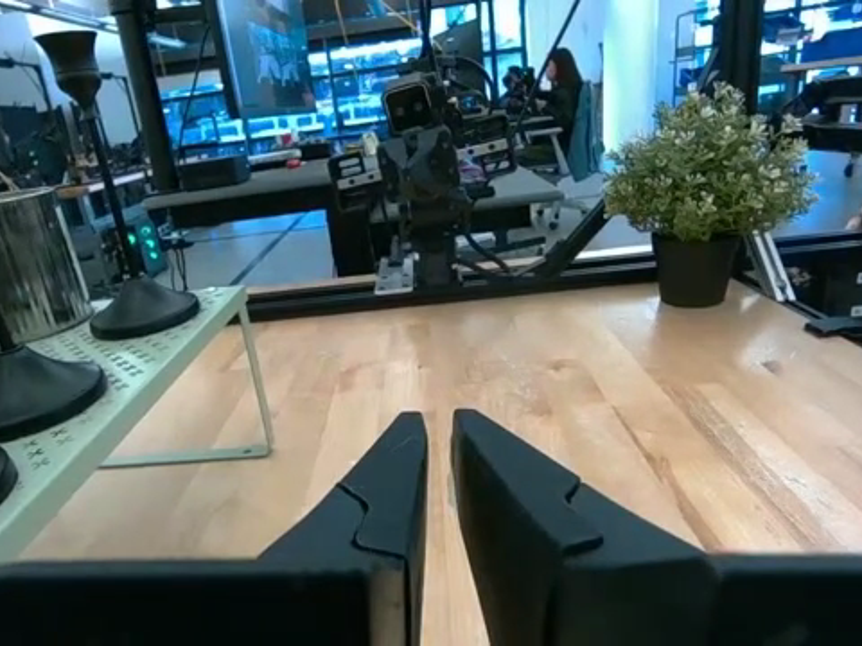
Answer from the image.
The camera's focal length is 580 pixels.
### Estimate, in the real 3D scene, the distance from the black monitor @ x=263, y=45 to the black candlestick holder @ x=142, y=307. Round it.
About 93 centimeters.

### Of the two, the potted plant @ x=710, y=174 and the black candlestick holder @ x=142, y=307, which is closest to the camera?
The black candlestick holder.

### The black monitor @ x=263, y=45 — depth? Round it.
About 112 centimeters.

